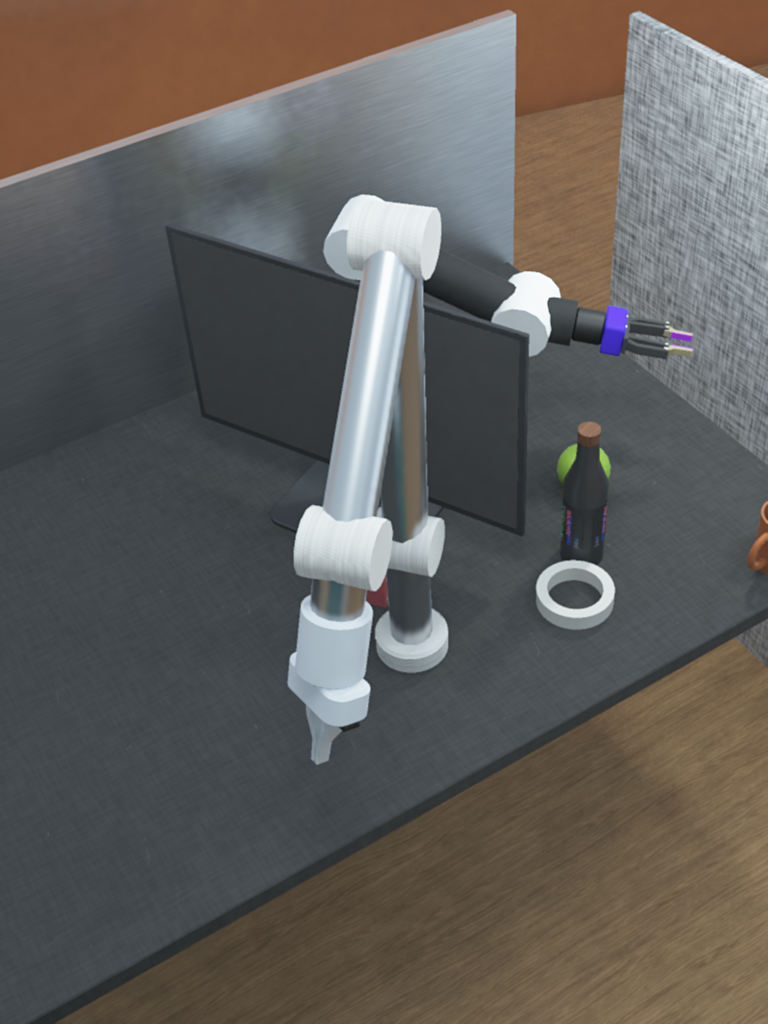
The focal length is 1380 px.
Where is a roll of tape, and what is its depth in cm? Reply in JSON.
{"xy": [575, 615], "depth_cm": 182.2}
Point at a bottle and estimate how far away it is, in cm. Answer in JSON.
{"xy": [585, 500], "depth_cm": 182.2}
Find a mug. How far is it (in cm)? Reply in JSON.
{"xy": [761, 545], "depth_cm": 183.0}
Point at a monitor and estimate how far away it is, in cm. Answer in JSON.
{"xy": [296, 368], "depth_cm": 188.8}
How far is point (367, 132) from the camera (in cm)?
213.2
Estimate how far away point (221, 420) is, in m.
2.058
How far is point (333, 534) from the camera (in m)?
1.342
